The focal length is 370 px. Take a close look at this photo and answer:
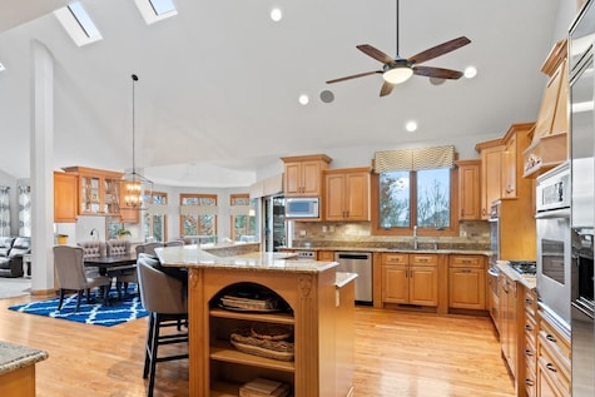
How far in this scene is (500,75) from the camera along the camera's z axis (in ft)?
17.3

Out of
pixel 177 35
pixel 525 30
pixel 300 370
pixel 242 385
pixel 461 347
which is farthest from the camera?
pixel 177 35

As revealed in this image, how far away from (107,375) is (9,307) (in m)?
3.60

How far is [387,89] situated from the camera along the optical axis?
4195 mm

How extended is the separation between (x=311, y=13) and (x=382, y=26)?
3.08 ft

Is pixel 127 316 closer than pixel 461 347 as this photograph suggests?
No

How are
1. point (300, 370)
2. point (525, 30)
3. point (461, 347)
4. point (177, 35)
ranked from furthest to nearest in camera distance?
point (177, 35), point (525, 30), point (461, 347), point (300, 370)

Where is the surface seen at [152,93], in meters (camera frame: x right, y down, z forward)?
(-2.66, -1.90, 6.68)

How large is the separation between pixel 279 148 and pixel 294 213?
1375mm

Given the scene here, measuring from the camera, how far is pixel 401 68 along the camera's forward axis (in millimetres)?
3579

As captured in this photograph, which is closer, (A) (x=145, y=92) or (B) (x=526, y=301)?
(B) (x=526, y=301)

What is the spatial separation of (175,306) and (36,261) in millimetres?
4888

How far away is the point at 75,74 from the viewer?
6.69 metres

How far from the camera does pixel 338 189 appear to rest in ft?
21.1

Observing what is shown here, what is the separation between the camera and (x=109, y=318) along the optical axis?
15.3 ft

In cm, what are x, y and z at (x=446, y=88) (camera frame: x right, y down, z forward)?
(210, -155, 551)

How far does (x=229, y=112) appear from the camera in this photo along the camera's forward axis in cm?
672

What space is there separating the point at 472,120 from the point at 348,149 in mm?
1970

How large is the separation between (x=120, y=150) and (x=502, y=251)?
301 inches

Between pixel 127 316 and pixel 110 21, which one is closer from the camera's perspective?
pixel 127 316

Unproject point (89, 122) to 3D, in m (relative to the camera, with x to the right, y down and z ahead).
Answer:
(-4.37, -1.58, 7.55)

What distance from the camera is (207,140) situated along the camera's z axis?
751 centimetres

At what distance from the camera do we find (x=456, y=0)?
4.60 meters
